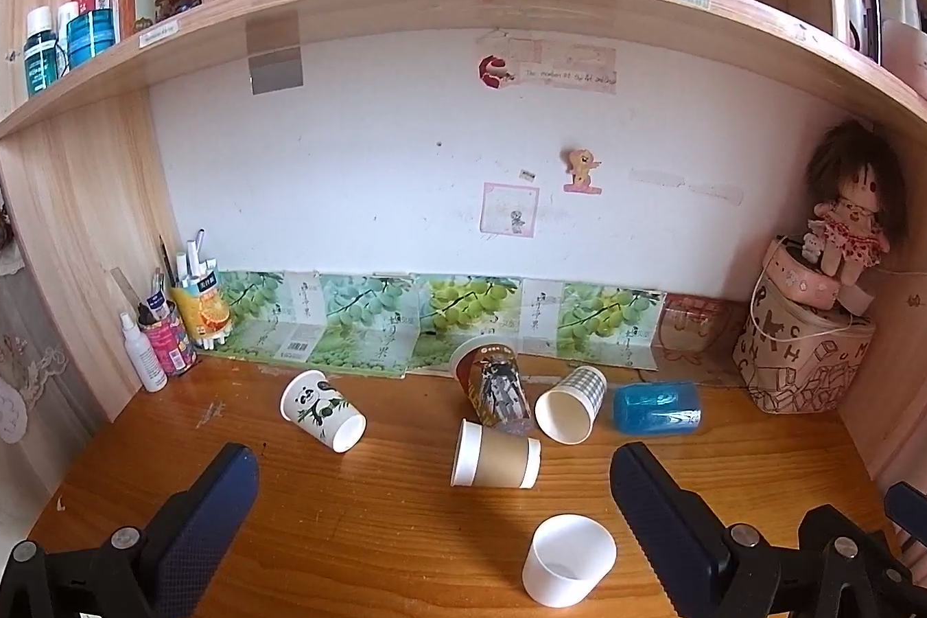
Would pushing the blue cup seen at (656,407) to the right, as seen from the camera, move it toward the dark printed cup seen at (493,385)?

no

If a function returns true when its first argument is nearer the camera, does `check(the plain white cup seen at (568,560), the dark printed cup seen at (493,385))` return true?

yes

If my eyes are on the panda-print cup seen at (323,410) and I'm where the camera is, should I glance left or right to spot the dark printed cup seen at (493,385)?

right

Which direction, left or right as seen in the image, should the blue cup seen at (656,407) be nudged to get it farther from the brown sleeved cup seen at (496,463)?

right

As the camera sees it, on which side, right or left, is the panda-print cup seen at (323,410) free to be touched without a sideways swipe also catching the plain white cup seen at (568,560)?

left

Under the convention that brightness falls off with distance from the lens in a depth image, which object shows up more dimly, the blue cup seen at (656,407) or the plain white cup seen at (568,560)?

the blue cup

